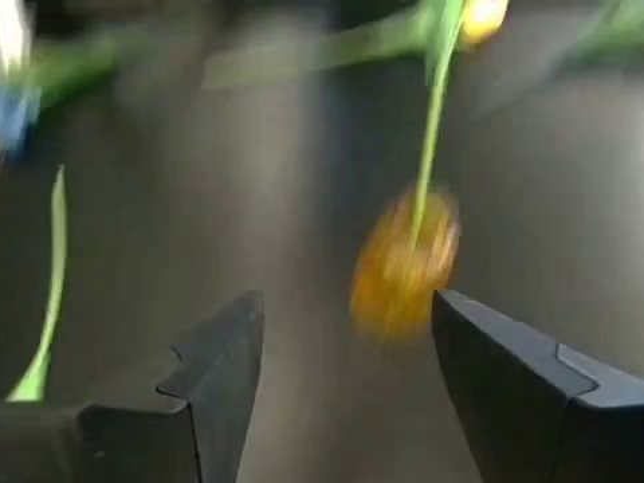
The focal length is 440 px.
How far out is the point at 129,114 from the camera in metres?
0.409

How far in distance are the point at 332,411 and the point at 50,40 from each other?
46.3 cm

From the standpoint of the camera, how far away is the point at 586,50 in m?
0.448

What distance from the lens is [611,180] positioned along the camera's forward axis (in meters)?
0.384

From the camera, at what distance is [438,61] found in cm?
43.9

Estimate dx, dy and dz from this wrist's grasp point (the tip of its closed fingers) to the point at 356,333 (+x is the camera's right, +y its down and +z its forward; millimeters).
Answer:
(16, 50, 219)

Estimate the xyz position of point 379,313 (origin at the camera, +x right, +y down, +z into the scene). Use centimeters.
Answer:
(4.3, 5.4, 33.0)

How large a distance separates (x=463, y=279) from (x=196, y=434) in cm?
31.3

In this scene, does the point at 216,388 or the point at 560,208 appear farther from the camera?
the point at 560,208

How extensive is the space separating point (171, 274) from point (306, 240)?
111 millimetres

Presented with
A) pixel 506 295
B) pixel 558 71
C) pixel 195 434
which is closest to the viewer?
pixel 195 434

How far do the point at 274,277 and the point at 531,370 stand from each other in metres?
0.287

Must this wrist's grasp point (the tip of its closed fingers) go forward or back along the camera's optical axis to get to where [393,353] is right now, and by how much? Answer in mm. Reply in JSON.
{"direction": "forward", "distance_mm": 213}

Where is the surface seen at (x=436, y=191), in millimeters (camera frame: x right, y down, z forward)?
(98, -43, 378)

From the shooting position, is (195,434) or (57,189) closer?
(195,434)

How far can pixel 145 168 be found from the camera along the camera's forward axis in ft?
1.266

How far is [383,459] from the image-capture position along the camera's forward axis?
0.966 feet

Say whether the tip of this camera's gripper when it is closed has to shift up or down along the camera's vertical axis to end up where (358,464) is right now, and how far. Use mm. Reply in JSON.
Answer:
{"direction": "down", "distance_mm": 131}

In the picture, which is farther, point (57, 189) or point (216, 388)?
point (57, 189)

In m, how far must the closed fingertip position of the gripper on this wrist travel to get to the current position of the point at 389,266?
0.194

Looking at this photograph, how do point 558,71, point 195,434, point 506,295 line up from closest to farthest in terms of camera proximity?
1. point 195,434
2. point 506,295
3. point 558,71

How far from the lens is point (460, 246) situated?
357mm

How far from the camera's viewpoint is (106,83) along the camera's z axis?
1.395ft

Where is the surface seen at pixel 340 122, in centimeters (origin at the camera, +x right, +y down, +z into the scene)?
(1.7, -11.0, 40.7)

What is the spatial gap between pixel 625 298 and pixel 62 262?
44.8 cm

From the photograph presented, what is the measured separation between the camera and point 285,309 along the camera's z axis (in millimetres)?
335

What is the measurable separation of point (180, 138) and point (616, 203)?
0.387 meters
